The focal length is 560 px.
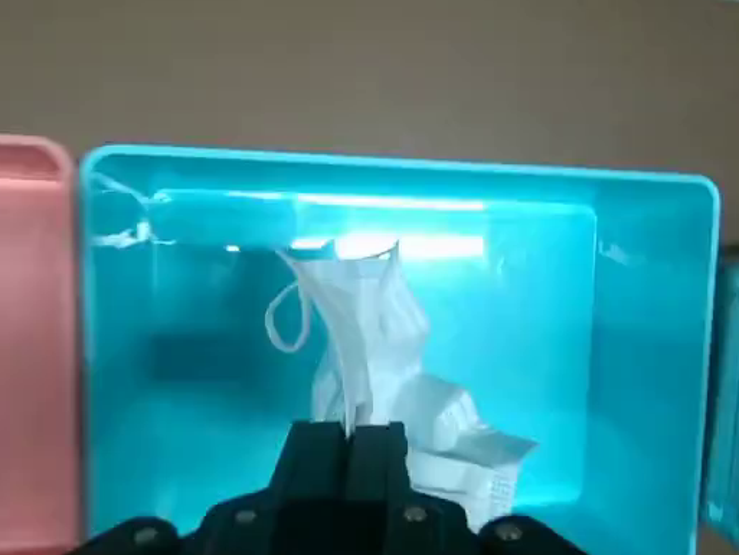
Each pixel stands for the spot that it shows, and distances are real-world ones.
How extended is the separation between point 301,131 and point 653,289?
23.9 cm

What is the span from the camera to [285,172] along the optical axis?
0.952 ft

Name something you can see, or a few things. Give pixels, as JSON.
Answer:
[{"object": "used mask", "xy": [360, 333]}]

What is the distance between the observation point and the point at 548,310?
0.390m

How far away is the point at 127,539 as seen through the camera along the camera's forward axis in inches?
3.75

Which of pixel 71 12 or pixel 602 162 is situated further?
pixel 602 162

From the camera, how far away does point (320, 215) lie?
0.355 m

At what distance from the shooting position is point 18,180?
32.0cm

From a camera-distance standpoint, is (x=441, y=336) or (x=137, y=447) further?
(x=441, y=336)

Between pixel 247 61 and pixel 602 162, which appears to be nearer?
pixel 247 61

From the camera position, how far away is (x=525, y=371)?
0.391 metres

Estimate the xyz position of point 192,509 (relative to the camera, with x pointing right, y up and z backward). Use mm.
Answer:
(-112, -147, -353)

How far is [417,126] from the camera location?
364 millimetres

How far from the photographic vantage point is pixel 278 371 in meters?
0.357

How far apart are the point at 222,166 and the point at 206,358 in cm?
13.0

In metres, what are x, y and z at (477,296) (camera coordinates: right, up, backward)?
(0.074, -0.013, -0.380)

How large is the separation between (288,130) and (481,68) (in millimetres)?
135

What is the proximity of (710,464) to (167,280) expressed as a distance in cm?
33.5
